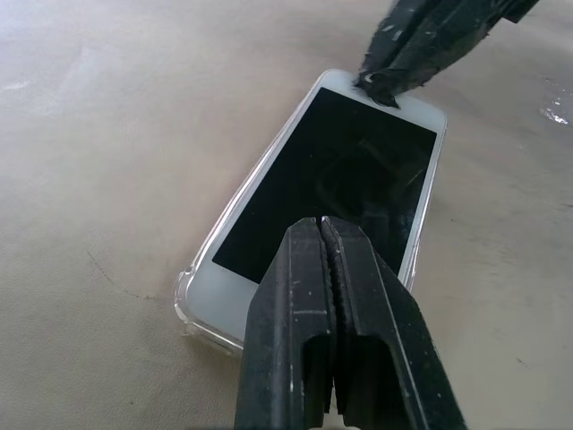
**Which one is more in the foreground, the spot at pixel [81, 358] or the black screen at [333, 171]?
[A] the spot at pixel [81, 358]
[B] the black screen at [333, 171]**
A

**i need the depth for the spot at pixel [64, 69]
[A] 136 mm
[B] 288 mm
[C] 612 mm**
A

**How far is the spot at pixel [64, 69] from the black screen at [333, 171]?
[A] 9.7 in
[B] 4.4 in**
B

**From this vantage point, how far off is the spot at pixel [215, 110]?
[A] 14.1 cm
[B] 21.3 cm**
A

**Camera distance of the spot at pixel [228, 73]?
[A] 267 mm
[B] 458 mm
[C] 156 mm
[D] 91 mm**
C

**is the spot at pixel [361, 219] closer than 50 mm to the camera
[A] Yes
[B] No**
B

